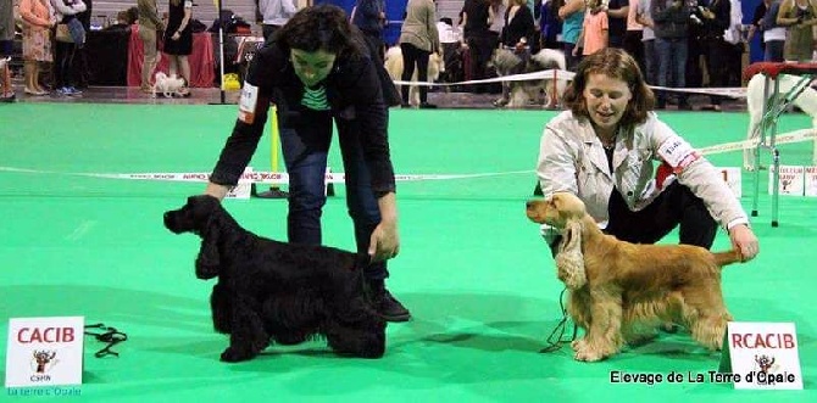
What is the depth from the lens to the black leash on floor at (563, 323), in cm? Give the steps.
Opposite edges: (566, 287), (543, 353)
Actual size across the line of sight ≈ 22.2 cm
Size in the image = √((566 − 543)² + (353 − 287)²) = 70 px
Focal length ≈ 1140 px
Distance from the camera = focal length × actual size ÷ size in the image = 1140 × 22.2 ÷ 70 = 361.5 cm
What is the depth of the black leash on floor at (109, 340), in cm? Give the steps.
Opposite edges: (84, 334), (127, 334)
Actual size across the line of sight ≈ 13.2 cm
Size in the image = 127 − 84 = 43 px
Distance from the camera = focal length × actual size ÷ size in the image = 1140 × 13.2 ÷ 43 = 350.0 cm
